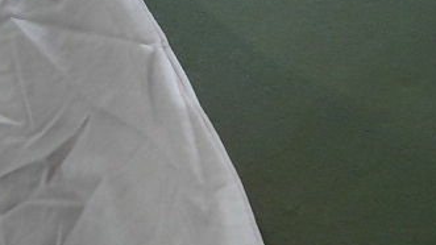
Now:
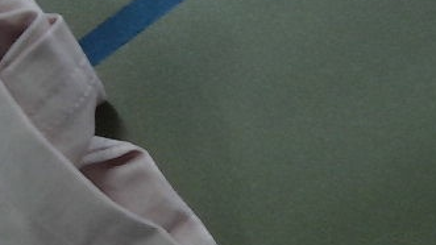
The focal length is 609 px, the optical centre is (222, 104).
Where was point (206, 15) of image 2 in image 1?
out of view
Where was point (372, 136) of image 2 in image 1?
out of view
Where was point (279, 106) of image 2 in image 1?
out of view
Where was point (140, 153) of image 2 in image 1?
out of view
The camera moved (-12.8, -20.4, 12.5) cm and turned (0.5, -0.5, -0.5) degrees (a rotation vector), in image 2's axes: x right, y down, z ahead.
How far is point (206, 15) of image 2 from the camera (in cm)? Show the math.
In image 1: out of view, so can't triangulate
Depth by eye: about 18.3 cm
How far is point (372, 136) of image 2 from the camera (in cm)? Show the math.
In image 1: out of view, so can't triangulate
Depth by eye: about 16.9 cm
